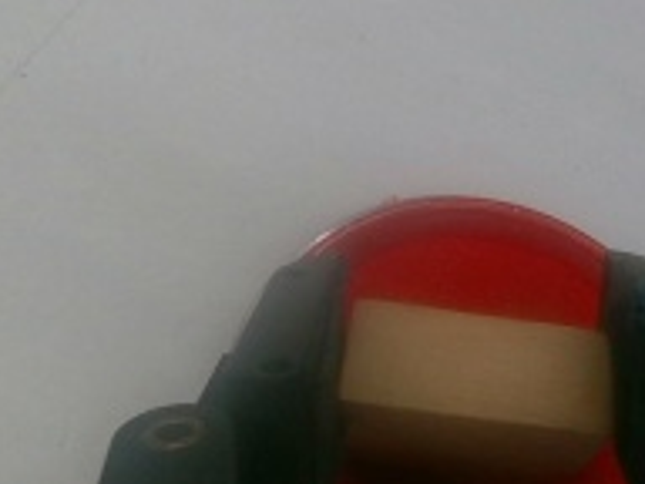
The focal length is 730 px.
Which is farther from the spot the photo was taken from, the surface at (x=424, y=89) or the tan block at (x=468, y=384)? the surface at (x=424, y=89)
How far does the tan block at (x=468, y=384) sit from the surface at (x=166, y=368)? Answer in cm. 6.6 cm
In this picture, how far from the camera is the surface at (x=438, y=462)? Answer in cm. 9.2 cm
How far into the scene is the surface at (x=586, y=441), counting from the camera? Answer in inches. 3.2 in
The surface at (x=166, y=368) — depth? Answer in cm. 13.2 cm
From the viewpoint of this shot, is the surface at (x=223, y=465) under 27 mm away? nope
